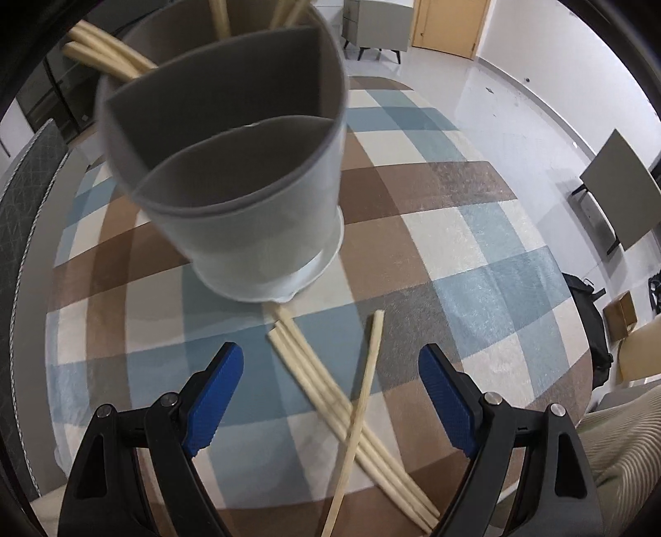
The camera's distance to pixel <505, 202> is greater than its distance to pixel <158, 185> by 14.7 cm.
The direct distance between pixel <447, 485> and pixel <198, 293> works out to 23.2 cm.
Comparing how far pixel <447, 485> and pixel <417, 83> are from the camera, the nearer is pixel <447, 485>.
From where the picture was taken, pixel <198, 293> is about 17.5 cm away.
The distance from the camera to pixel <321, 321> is 17.0 cm.
